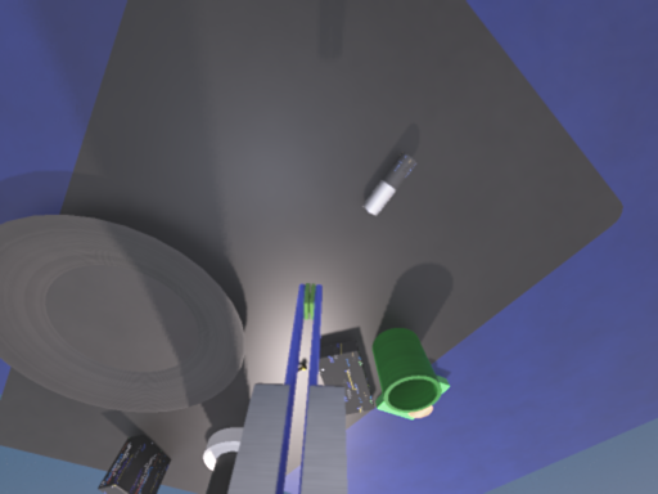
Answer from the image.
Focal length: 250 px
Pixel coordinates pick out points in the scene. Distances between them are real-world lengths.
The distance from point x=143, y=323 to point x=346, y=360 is 21.4 centimeters.
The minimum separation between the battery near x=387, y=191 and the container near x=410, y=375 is 13.8 centimeters.
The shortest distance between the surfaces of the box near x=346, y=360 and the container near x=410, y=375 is 1.5 centimeters.
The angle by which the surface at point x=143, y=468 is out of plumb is 0 deg.
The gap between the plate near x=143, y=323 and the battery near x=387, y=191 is 14.2 centimeters.
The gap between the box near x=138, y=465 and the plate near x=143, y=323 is 8.4 centimeters.
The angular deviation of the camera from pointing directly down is 27 deg.
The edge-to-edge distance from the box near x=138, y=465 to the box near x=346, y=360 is 26.9 centimeters.
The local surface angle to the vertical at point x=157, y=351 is 90 deg.
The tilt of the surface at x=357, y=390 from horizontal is 0 deg.
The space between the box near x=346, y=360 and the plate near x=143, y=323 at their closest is 7.2 centimeters.
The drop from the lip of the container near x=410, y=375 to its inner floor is 5.4 centimeters.
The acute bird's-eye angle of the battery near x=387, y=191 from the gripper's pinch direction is 58 deg.
